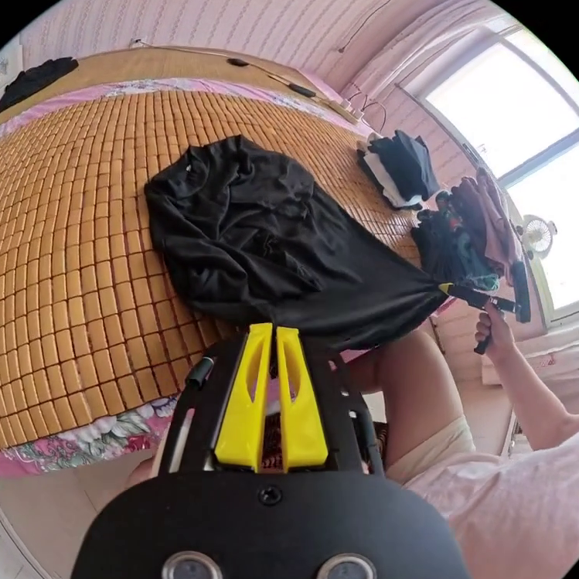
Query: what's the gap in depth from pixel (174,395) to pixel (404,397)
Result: 20.1 centimetres
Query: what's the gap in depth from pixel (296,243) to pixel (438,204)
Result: 30.7 centimetres
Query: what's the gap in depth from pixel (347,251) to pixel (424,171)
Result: 19.8 centimetres
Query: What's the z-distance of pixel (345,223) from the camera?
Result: 55.8 centimetres
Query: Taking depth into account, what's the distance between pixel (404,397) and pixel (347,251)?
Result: 39.5 centimetres
